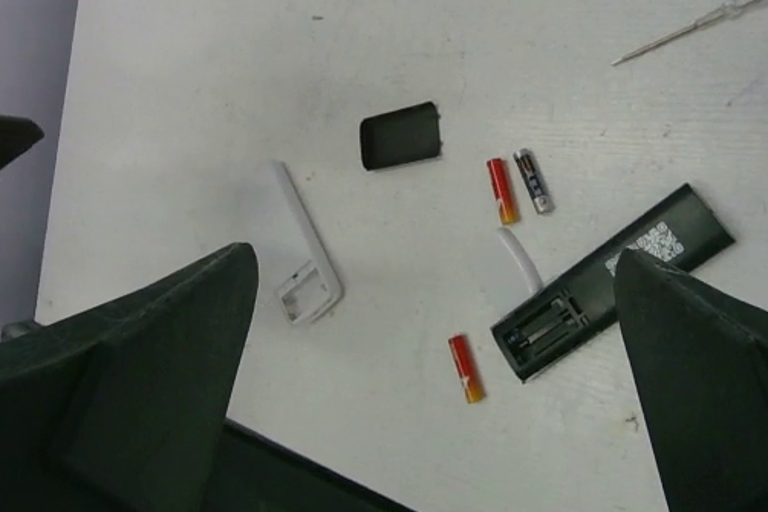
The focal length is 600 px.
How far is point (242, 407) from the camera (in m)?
0.50
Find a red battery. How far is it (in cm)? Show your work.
Pixel: (497, 165)
Edges: (495, 160), (511, 223)
Apparent size = √((511 − 495)² + (223 − 160)²) = 65 px
Physical size ≈ 4.2 cm
Distance = focal length × physical size ÷ apparent size = 600 × 4.2 ÷ 65 = 38.8 cm
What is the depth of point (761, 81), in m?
0.32
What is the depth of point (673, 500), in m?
0.11
